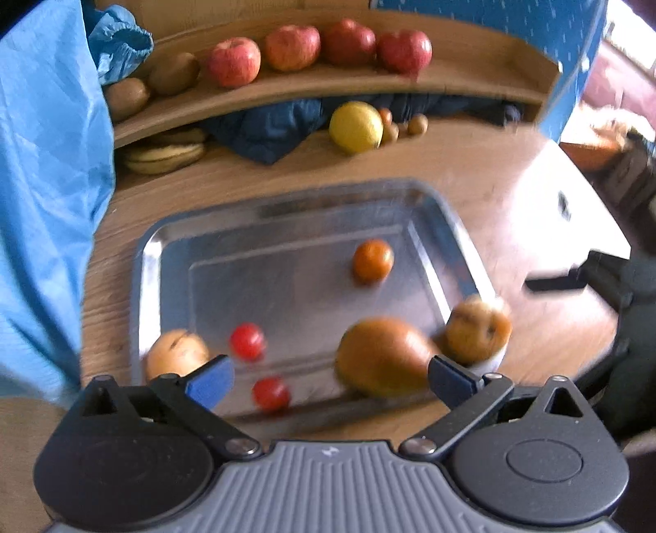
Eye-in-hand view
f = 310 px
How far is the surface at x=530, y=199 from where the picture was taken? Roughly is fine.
32 centimeters.
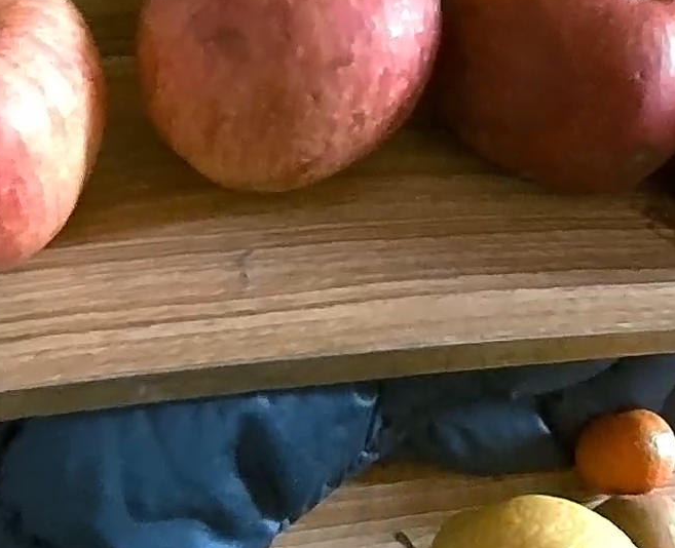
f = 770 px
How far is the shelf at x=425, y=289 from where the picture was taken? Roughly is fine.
17 centimeters.
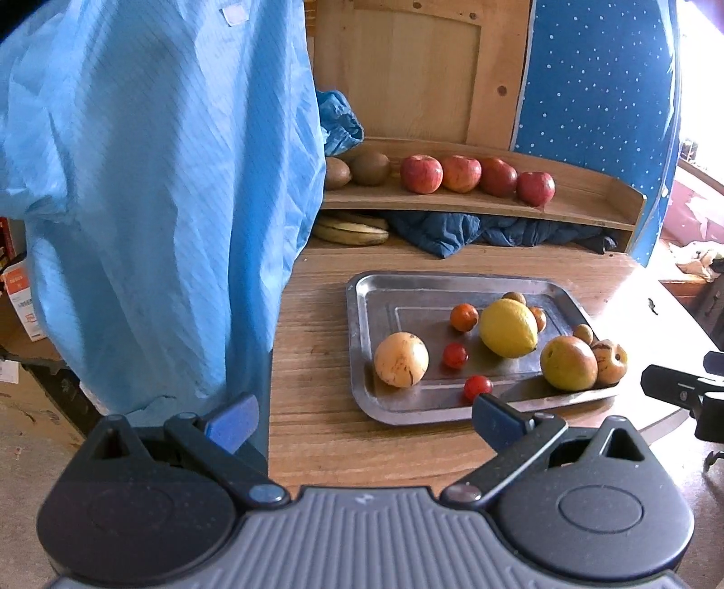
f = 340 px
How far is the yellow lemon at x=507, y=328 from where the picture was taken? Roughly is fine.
30 centimeters.
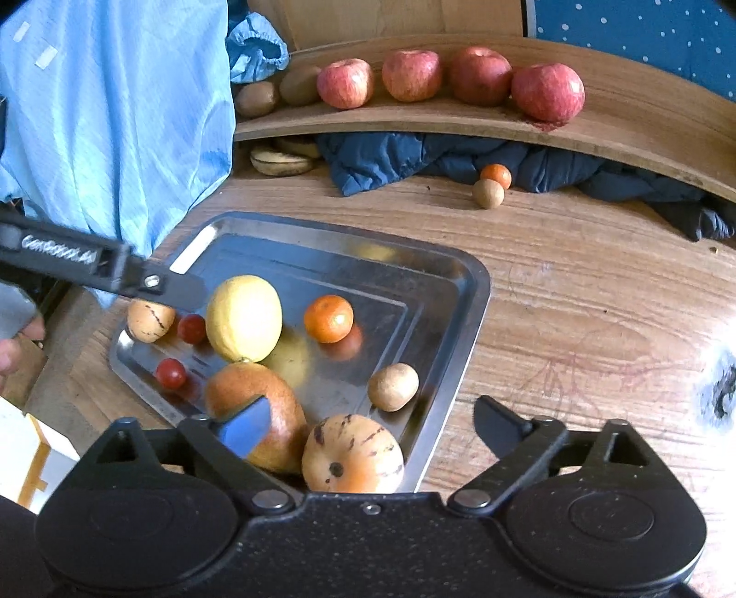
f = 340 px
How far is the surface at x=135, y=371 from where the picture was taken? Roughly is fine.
24 centimeters.
